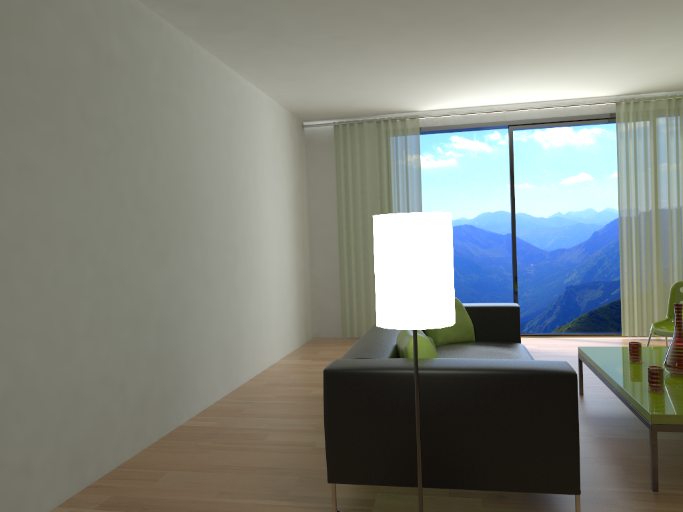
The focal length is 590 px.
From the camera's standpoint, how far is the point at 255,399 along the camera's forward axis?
4.46 m

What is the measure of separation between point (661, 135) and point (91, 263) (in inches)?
232

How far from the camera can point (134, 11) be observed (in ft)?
11.4

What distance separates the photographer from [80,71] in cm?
295

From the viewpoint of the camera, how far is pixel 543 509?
8.17ft

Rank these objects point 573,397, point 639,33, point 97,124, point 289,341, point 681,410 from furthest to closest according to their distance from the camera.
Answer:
1. point 289,341
2. point 639,33
3. point 97,124
4. point 681,410
5. point 573,397

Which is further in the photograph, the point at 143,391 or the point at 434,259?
the point at 143,391

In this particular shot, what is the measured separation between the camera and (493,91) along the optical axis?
598cm

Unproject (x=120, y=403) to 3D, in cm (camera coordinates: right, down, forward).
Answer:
(-120, 80, 320)

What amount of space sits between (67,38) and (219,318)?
230 cm

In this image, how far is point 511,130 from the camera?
6780 mm

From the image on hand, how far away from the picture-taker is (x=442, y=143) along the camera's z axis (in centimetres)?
1291

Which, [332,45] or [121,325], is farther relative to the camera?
[332,45]

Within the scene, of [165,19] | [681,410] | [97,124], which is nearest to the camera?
[681,410]

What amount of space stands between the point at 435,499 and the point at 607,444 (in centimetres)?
121

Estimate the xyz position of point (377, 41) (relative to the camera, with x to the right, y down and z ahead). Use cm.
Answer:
(26, -159, 439)

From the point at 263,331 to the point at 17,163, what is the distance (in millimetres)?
3257

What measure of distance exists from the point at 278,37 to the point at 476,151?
9283 millimetres

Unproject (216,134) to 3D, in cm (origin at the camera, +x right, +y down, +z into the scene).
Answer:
(-97, -94, 458)

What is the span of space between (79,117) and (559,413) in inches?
102

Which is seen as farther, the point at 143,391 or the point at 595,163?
the point at 595,163

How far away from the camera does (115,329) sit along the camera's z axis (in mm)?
3181

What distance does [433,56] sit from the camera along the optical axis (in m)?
4.78
